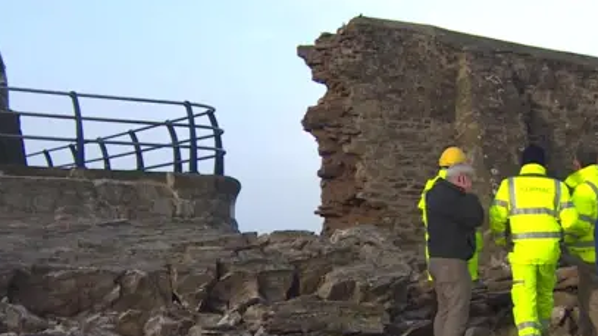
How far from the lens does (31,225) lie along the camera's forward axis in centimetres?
829

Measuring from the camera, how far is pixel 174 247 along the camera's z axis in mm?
8199

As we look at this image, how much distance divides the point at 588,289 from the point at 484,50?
583 cm

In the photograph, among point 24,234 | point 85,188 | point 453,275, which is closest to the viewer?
point 453,275

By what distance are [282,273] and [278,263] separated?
0.13 meters

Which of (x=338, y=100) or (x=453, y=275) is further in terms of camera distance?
(x=338, y=100)

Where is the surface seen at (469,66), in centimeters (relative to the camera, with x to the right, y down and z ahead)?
(215, -128, 1289)

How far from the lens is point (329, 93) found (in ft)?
41.9

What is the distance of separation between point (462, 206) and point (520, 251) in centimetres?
57

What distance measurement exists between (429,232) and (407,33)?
6347 mm

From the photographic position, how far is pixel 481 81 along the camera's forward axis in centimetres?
1293

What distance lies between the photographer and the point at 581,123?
13.7m

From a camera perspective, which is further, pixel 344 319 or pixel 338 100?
pixel 338 100

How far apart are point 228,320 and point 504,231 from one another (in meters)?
2.13

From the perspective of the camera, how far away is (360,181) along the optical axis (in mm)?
12399

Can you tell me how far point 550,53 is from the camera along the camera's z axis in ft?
45.5

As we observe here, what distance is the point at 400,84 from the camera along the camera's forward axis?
501 inches

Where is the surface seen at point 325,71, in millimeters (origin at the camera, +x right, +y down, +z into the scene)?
(332, -1218, 12774)

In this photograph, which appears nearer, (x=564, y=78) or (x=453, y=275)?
(x=453, y=275)

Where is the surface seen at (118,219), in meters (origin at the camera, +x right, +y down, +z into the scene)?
(-1.61, 0.46, 8.99)

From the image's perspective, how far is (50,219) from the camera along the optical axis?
28.4ft

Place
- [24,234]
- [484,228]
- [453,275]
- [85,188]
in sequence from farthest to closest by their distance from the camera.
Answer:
[484,228]
[85,188]
[24,234]
[453,275]

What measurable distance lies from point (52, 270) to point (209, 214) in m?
3.30
